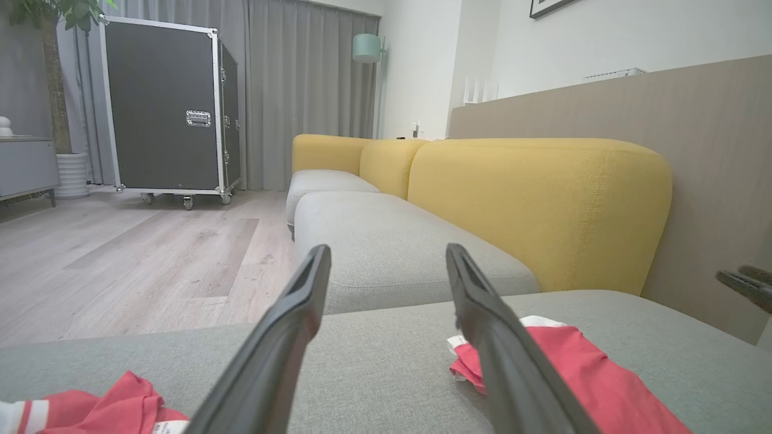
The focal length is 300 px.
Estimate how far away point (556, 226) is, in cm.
74.7
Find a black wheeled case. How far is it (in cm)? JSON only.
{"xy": [169, 108], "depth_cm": 201.8}
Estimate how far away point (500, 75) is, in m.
1.806
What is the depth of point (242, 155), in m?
3.187
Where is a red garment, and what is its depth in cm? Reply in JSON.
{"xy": [579, 374], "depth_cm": 25.7}
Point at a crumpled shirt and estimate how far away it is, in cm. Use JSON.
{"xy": [91, 404], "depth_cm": 20.1}
